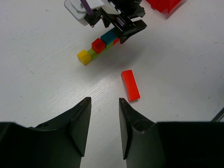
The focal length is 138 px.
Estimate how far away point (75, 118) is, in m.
0.089
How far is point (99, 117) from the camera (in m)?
0.333
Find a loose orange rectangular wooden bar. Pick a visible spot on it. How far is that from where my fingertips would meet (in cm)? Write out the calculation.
Where the fingertips would meet: at (104, 100), depth ≈ 14.9 cm
Loose orange rectangular wooden bar: at (130, 84), depth ≈ 33.8 cm
Forward = object depth − fingertip depth = 33.8 − 14.9 = 18.9 cm
Right of the fingertips ≈ 5.7 cm
Down from the fingertips ≈ -1.8 cm
Total distance = √(forward² + right² + down²) = √(18.9² + 5.7² + (-1.8)²) = 19.8 cm
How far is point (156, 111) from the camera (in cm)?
35.1
